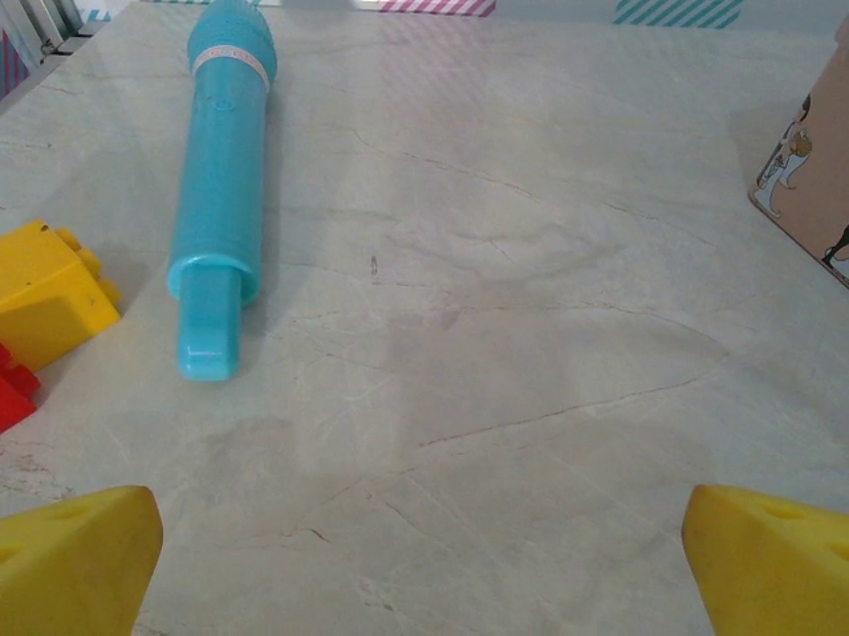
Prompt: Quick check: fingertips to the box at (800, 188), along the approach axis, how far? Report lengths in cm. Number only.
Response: 15.2

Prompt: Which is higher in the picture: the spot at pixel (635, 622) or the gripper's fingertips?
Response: the gripper's fingertips

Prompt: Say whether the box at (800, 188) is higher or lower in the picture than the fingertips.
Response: higher

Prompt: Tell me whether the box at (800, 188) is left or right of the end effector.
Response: right

